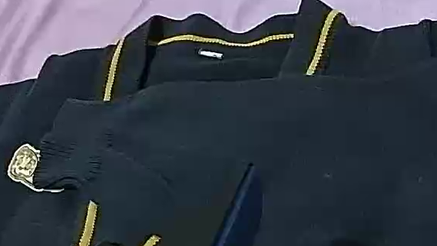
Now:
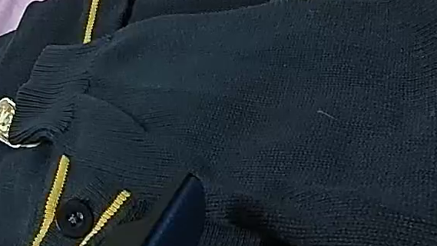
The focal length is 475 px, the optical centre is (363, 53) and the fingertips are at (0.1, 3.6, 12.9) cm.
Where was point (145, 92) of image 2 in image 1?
[167, 151]
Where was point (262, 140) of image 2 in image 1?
[276, 197]
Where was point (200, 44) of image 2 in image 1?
[216, 111]
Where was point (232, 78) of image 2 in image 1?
[247, 143]
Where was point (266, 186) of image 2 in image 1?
[280, 235]
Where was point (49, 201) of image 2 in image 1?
[81, 241]
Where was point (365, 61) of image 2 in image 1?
[364, 133]
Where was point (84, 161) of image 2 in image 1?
[112, 208]
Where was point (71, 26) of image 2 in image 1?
[91, 83]
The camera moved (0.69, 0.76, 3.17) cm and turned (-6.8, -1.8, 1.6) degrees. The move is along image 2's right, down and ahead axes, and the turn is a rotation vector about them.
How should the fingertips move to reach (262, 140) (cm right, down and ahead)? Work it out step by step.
In image 1: (276, 197)
Lens distortion: small
Corrected for the turn = (276, 197) rotated by (6.8, 1.8, -1.6) degrees = (297, 139)
Parallax in x = 297 - 262 = 35 px
Pixels from centre = 297 - 363 = -66 px
Depth = (focal length * move right - pixels from centre * move ahead) / parallax = (475 * 0.69 - (-66) * 3.17) / 35 = (327.75 - (-209.22)) / 35 = 536.97 / 35 = 15.3 cm
Right of the camera = (x - centre x) * depth / focal length = (262 - 363) * 15.3 / 475 = -3.3 cm
Down from the camera = (y - centre y) * depth / focal length = (140 - 53) * 15.3 / 475 = 2.8 cm
From the fingertips = (right, down, depth) - fingertips = (-3.3, 2.8, 15.3) - (0.1, 3.6, 12.9) = (-3.4, -0.8, 2.4) cm
Would closing now pinch that exact spot? no
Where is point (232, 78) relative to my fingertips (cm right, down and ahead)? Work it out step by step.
In image 1: (247, 143)
Lens distortion: small
Corrected for the turn = (247, 143) rotated by (6.8, 1.8, -1.6) degrees = (266, 88)
Parallax in x = 266 - 232 = 34 px
Pixels from centre = 266 - 363 = -97 px
Depth = (focal length * move right - pixels from centre * move ahead) / parallax = (475 * 0.69 - (-97) * 3.17) / 34 = (327.75 - (-307.49)) / 34 = 635.24 / 34 = 18.7 cm
Right of the camera = (x - centre x) * depth / focal length = (232 - 363) * 18.7 / 475 = -5.2 cm
Down from the camera = (y - centre y) * depth / focal length = (78 - 53) * 18.7 / 475 = 1.0 cm
From the fingertips = (right, down, depth) - fingertips = (-5.2, 1.0, 18.7) - (0.1, 3.6, 12.9) = (-5.3, -2.6, 5.8) cm
Would closing now pinch that exact spot? no
